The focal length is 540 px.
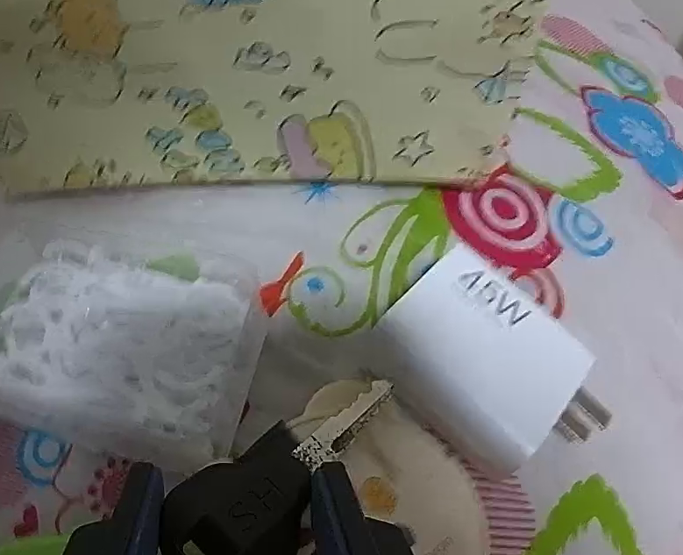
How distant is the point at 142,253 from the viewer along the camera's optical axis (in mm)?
179

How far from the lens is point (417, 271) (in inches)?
7.41

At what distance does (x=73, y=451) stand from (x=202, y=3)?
134mm

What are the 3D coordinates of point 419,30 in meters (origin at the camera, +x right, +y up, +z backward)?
(0.025, 0.073, -0.147)

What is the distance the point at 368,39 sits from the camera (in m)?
0.147

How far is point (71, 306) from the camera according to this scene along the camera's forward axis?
147mm

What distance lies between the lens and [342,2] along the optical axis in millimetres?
136

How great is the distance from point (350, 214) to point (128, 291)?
0.282 ft

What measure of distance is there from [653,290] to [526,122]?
10.0 centimetres

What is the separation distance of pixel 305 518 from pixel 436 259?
4.21 inches

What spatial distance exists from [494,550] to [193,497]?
89mm

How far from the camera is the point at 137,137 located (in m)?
0.169

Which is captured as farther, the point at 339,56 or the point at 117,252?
the point at 117,252

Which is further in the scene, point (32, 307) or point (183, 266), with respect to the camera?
point (183, 266)

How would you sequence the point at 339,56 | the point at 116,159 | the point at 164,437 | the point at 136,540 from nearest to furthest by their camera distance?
the point at 136,540 < the point at 164,437 < the point at 339,56 < the point at 116,159

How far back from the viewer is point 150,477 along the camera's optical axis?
0.102 meters

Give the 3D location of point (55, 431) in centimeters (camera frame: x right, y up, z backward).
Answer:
(-8.1, -4.3, -13.4)

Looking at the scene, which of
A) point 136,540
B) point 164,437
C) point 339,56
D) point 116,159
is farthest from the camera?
point 116,159

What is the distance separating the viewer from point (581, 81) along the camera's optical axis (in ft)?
0.929

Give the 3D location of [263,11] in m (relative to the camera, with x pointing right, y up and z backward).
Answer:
(-0.018, 0.074, -0.135)

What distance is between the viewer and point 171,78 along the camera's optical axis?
0.150m

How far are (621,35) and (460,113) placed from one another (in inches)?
10.76
